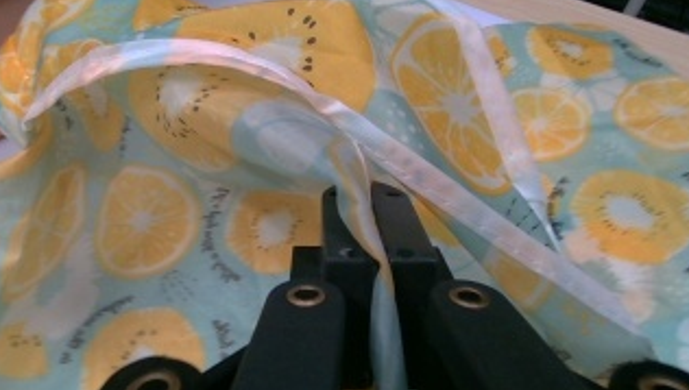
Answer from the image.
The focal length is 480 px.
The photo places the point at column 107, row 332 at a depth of 6.6 inches.
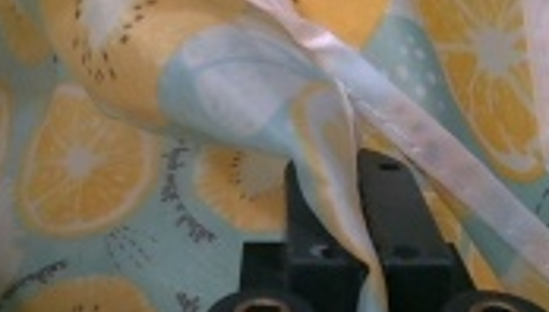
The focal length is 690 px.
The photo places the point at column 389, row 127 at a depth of 5.0 inches.
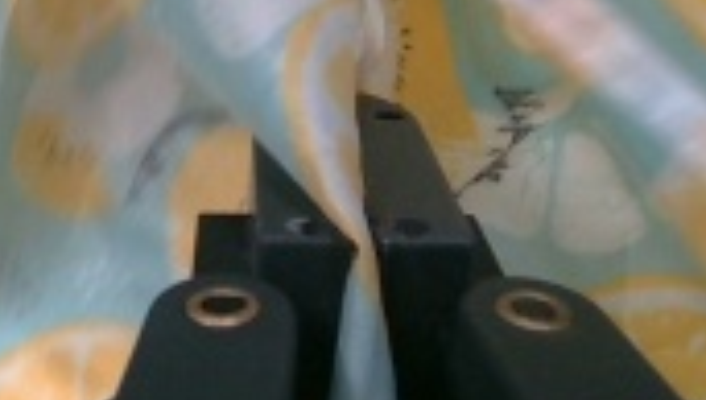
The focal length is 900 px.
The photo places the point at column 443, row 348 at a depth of 3.0 inches.
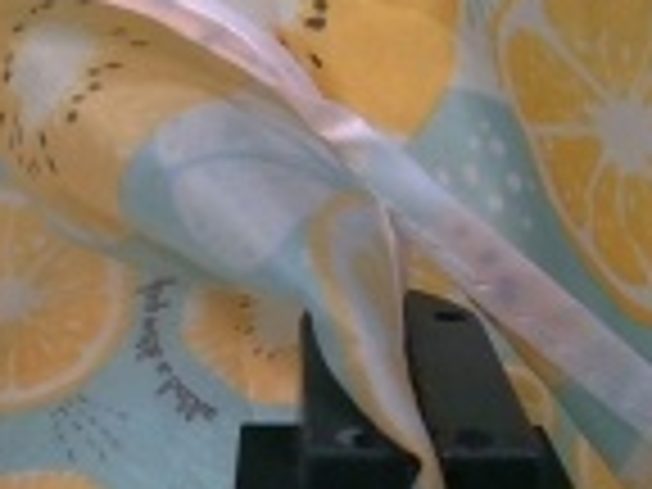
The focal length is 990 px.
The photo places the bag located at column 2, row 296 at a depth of 7.8 inches.
